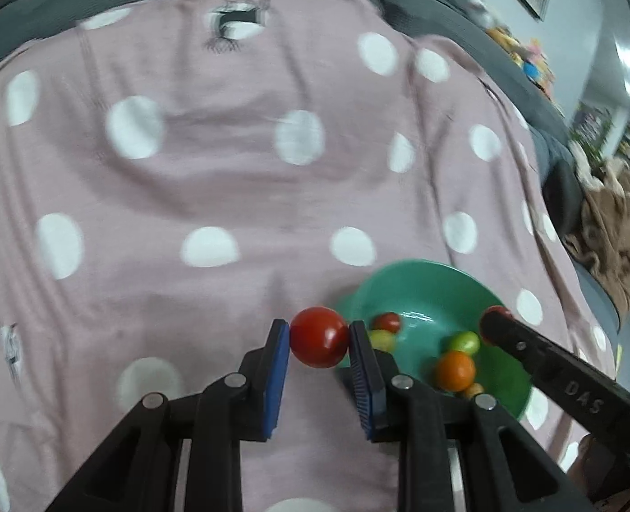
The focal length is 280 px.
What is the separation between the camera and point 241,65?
25.0 centimetres

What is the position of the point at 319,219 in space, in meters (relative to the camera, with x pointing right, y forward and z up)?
(0.007, 0.400, 0.053)

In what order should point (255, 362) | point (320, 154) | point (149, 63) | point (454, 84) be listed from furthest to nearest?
point (454, 84), point (320, 154), point (149, 63), point (255, 362)

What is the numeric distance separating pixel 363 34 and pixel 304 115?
15.8cm

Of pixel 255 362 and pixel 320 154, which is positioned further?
pixel 320 154

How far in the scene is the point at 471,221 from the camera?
0.43 meters

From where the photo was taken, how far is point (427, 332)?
1.016 feet

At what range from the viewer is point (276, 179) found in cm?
34.1

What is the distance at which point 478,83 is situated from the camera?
42.7 cm

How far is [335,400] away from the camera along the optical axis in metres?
0.21

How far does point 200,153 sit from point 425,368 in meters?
0.35

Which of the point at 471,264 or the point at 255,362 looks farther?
the point at 471,264

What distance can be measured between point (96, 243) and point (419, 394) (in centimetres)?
32.8

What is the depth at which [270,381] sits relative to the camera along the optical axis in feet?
0.27

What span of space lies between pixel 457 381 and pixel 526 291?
29.5 cm

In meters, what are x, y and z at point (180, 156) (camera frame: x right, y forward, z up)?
(-0.150, 0.268, 0.110)

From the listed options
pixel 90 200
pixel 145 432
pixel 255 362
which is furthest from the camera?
pixel 90 200

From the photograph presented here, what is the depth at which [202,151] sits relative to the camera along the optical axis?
27.8 centimetres

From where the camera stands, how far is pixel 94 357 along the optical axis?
0.681 ft

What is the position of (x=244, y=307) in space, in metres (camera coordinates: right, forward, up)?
(-0.074, 0.282, -0.054)

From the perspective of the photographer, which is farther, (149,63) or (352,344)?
(149,63)

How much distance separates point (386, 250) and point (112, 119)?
41.3 cm

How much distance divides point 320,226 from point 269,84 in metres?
0.21
